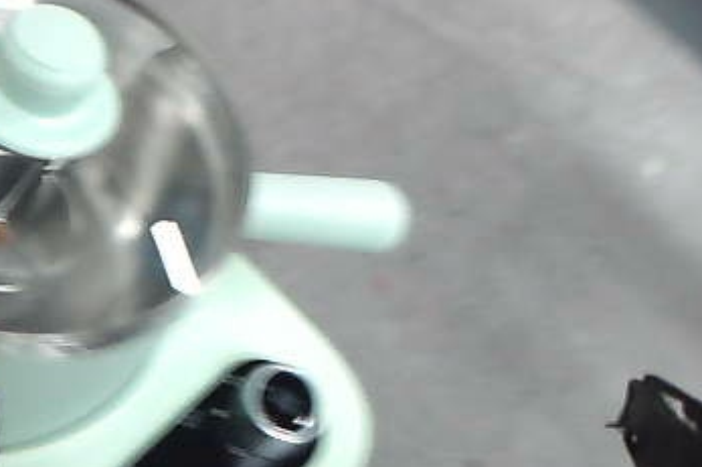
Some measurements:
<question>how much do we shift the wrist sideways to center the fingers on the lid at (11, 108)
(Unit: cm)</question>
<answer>Left by 9.1 cm.</answer>
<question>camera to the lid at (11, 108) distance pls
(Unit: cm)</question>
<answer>Approx. 27.6 cm.</answer>
